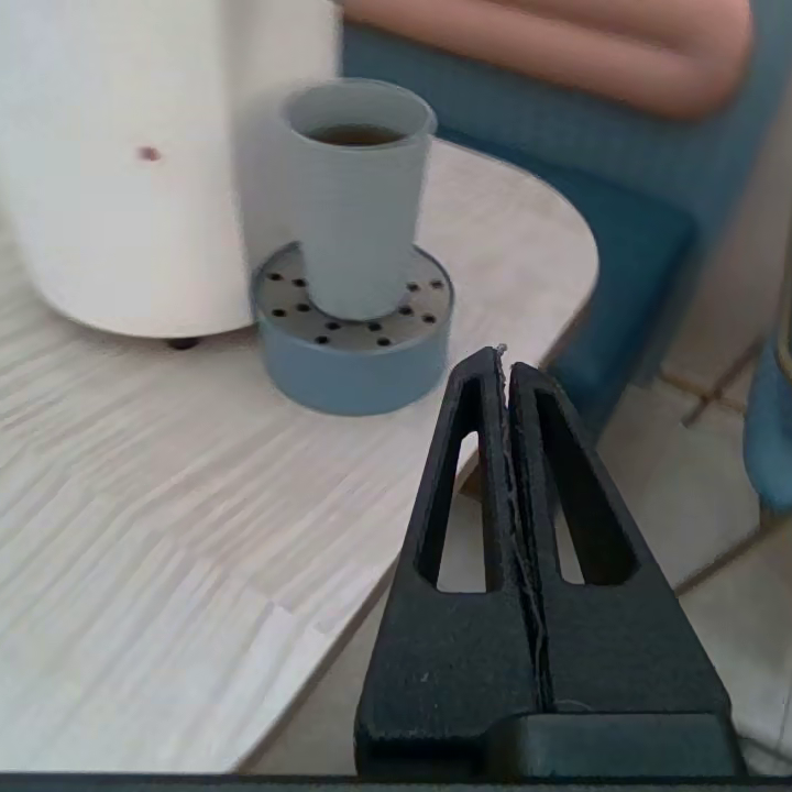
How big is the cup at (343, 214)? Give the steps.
True span: about 12.7 cm
Opposite edges: (327, 312), (366, 80)
Apparent span = sqrt((366 - 327)^2 + (312 - 80)^2) = 235 px
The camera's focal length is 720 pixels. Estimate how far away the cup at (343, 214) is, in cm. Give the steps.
Depth = focal length * true span / apparent span = 720 * 12.7 / 235 = 38.9 cm
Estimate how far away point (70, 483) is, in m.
0.379
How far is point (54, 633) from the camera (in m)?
0.321
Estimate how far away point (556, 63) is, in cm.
119.2
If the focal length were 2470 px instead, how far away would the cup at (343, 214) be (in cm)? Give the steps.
Depth = focal length * true span / apparent span = 2470 * 12.7 / 235 = 133.5 cm
